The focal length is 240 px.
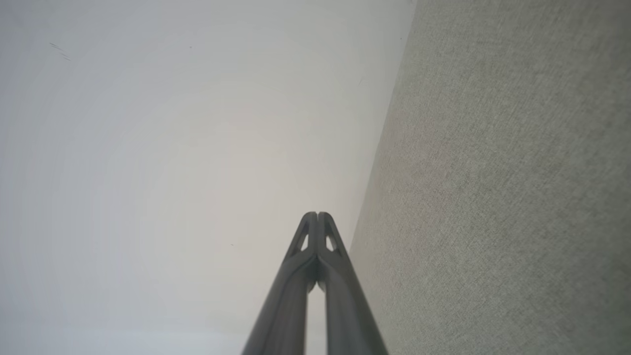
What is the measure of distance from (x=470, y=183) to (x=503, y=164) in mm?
29

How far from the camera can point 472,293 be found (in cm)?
16.9

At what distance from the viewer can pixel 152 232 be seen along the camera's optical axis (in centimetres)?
60.1

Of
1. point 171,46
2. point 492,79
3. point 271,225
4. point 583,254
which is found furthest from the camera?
point 271,225

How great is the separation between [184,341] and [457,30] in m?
1.056

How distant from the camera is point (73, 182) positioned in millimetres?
520

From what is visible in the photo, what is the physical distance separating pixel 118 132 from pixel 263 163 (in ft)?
0.984

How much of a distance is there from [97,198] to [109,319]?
1.427 feet

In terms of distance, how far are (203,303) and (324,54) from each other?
2.496ft

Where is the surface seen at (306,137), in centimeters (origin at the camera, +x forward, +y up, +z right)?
(54.3, 8.8, -1.8)

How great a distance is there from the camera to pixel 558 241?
0.116 meters

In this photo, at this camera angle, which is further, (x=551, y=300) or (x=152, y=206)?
(x=152, y=206)

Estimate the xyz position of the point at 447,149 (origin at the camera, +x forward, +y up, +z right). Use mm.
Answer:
(205, 24, 113)

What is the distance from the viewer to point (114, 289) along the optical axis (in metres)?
0.667

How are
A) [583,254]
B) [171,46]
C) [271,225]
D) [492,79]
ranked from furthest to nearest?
[271,225], [171,46], [492,79], [583,254]

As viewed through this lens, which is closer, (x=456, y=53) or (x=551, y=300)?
(x=551, y=300)

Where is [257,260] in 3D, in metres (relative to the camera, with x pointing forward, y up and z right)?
(0.680, -0.232, -0.159)

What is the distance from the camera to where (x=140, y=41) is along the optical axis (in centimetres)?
42.3

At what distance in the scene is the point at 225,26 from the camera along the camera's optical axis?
1.436ft

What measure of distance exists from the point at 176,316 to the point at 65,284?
309 millimetres

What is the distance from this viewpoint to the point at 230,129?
51.8 cm

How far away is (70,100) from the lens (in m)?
0.450
